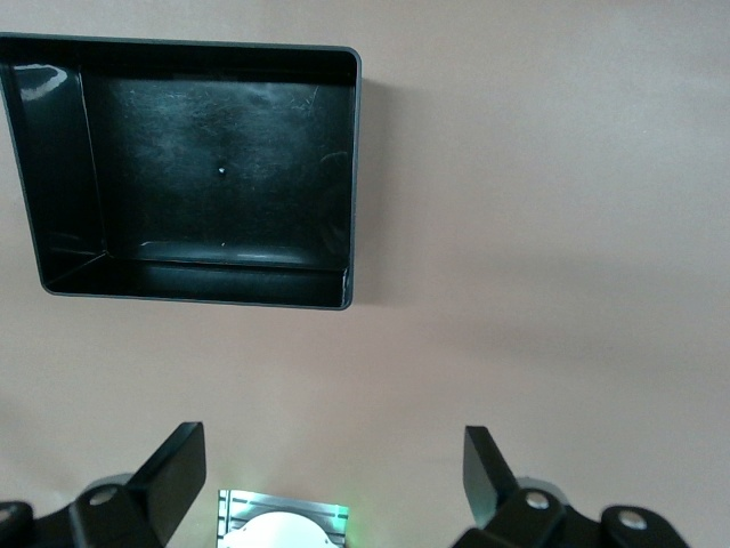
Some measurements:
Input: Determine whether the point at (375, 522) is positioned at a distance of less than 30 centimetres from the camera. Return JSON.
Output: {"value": false}
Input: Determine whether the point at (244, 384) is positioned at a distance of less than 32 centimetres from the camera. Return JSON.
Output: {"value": false}
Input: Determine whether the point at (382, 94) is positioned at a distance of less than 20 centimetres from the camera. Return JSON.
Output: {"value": false}
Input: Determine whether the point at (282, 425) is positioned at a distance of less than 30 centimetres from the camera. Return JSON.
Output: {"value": false}
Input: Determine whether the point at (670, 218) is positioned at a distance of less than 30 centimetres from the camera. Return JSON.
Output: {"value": false}
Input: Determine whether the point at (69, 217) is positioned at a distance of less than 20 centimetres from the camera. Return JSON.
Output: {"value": false}
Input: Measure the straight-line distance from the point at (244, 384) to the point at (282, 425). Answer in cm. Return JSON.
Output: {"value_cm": 8.0}
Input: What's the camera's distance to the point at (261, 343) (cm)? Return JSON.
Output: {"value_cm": 57.5}
